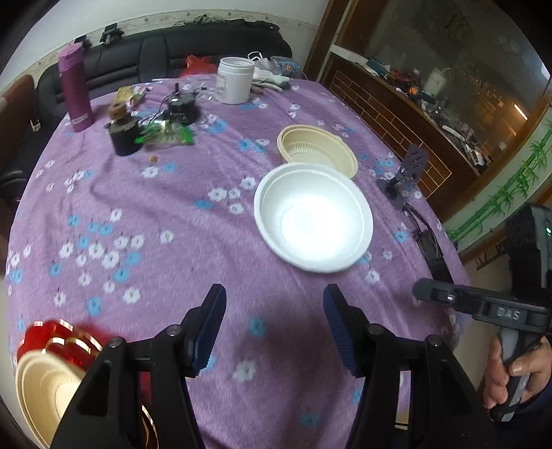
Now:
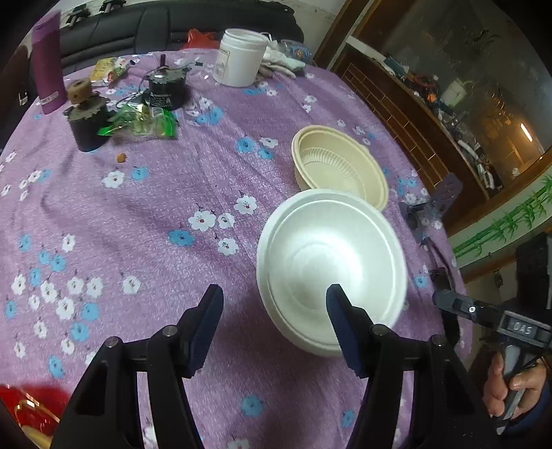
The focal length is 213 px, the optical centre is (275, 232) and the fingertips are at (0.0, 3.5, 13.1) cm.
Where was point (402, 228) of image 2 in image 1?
[378, 195]
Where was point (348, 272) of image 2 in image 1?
[328, 225]
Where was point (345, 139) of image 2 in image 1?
[321, 132]
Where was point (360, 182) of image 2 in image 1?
[337, 164]
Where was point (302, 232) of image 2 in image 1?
[286, 195]
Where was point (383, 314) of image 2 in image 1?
[355, 247]
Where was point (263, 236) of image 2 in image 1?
[256, 197]
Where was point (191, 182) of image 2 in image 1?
[208, 171]
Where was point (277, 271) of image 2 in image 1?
[271, 223]
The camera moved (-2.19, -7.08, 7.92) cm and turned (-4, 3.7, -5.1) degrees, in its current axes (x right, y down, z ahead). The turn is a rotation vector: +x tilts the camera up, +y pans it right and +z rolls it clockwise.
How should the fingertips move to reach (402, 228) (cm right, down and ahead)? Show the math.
Same point in image 1: (378, 195)
Lens distortion: noticeable, but triangulation still works here
Corrected for the turn = (378, 195) rotated by (4, -3.7, 5.1) degrees = (366, 189)
Parallax in y = 189 - 228 = -39 px
Pixels from centre = 189 - 232 = -43 px
Depth = (focal length · move down - pixels from centre · move ahead) / parallax = (213 · (-7.08) - (-43) · 7.92) / (-39) = (-1508.04 - (-340.56)) / (-39) = -1167.48 / (-39) = 29.9 cm
Right of the camera ≈ 20.4 cm
Down from the camera ≈ -0.6 cm
Offset = (right, down, depth) - fingertips = (20.4, -0.6, 29.9) - (0.0, 3.5, 13.1) = (20.4, -4.1, 16.8) cm
If I closed now, would that point be between the fingertips? no
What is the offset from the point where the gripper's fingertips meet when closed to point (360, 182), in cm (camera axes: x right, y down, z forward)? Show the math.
Same point in image 1: (337, 164)
Lens distortion: small
Corrected for the turn = (337, 164) rotated by (4, -3.7, 5.1) degrees = (330, 154)
Parallax in x = 330 - 360 = -30 px
Pixels from centre = 330 - 275 = 55 px
Depth = (focal length · move right - pixels from centre · move ahead) / parallax = (213 · (-2.19) - 55 · 7.92) / (-30) = (-466.47 - 435.6) / (-30) = -902.07 / (-30) = 30.1 cm
Right of the camera ≈ 13.0 cm
Down from the camera ≈ -7.6 cm
Offset = (right, down, depth) - fingertips = (13.0, -7.6, 30.1) - (0.0, 3.5, 13.1) = (13.0, -11.1, 17.0) cm
If I closed now, would that point be between the fingertips? no
